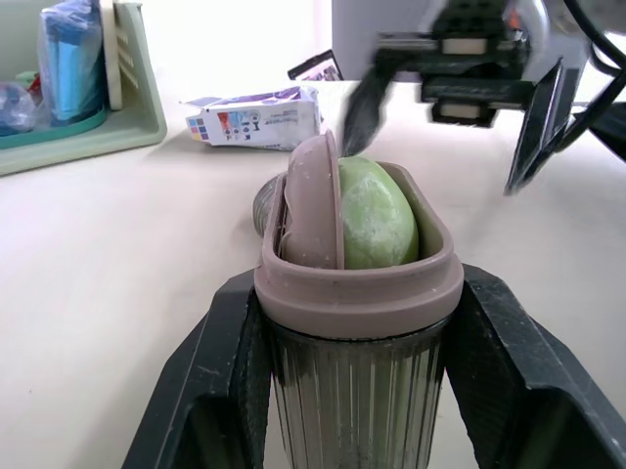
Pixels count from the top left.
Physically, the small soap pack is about 11.6 cm in length.
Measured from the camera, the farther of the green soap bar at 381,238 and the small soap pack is the small soap pack.
